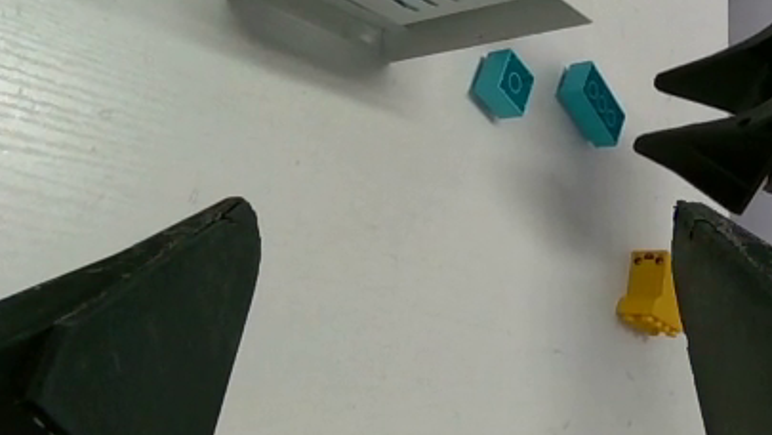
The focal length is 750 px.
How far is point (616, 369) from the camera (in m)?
0.59
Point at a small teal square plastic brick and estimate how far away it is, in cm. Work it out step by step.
Location: (586, 96)
Endpoints: (568, 68), (615, 144)
Span in pixels = √((615 − 568)² + (144 − 68)²) = 89 px
Actual span ≈ 7.1 cm
Depth = focal length × actual span / span in pixels = 750 × 7.1 / 89 = 59.8 cm
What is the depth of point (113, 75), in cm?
29.4
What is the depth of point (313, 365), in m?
0.36
